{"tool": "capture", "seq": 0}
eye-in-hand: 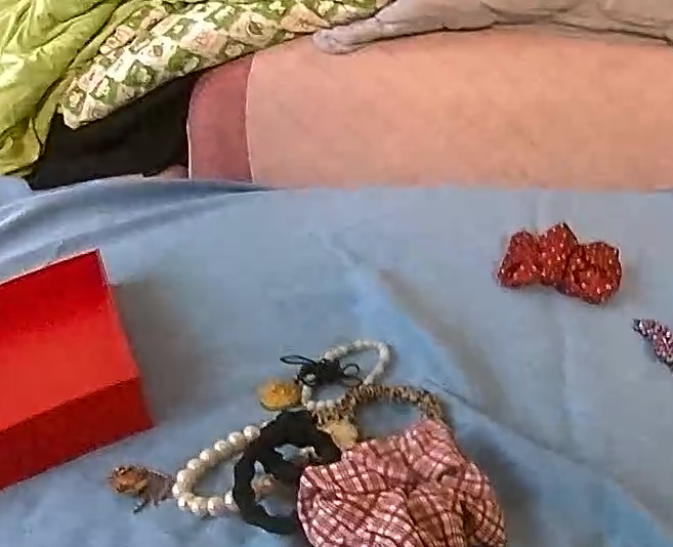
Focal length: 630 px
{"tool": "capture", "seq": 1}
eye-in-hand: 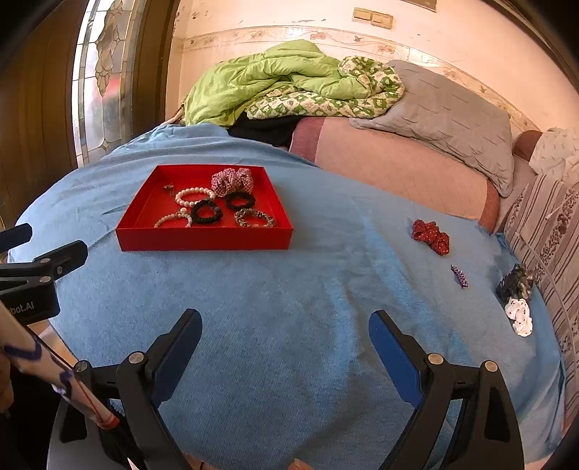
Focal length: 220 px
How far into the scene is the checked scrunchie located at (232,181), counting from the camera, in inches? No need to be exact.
15
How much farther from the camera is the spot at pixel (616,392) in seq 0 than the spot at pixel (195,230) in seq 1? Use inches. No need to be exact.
3
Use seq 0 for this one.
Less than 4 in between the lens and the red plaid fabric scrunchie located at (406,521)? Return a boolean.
false
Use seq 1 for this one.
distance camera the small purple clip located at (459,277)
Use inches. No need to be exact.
12
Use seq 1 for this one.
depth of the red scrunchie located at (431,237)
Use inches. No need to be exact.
14
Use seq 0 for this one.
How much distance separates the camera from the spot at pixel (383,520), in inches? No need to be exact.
9
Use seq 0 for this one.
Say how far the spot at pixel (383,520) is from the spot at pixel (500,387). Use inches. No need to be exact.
6
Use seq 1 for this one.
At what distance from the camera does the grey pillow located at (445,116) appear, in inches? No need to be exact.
20
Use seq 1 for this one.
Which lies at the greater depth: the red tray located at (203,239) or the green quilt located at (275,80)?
green quilt
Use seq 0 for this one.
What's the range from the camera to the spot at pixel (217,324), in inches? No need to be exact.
18
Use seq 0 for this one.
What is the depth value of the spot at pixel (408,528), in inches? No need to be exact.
8
